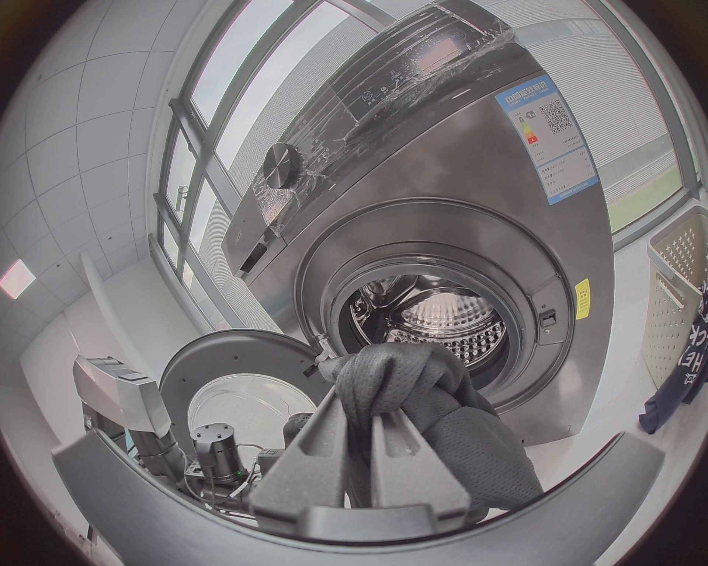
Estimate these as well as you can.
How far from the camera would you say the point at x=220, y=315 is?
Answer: The point at x=220, y=315 sits about 2.472m away.
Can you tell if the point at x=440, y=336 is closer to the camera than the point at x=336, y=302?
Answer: No
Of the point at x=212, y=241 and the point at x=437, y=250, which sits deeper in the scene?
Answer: The point at x=212, y=241 is the farther one.
